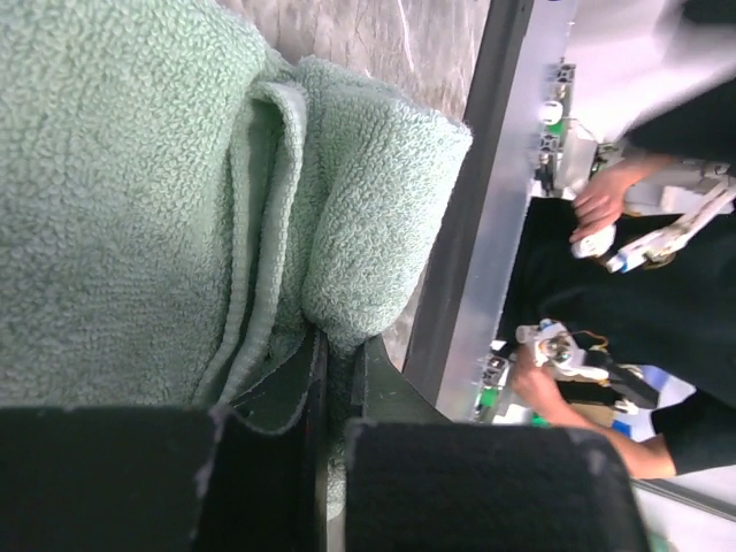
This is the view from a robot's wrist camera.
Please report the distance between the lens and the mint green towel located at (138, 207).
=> 90 millimetres
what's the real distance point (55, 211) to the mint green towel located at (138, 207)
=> 16 millimetres
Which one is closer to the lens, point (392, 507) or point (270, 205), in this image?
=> Point (392, 507)
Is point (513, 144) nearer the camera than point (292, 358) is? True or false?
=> False
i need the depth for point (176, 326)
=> 109 millimetres
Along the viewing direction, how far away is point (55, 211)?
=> 76 millimetres
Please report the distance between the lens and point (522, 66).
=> 440 millimetres
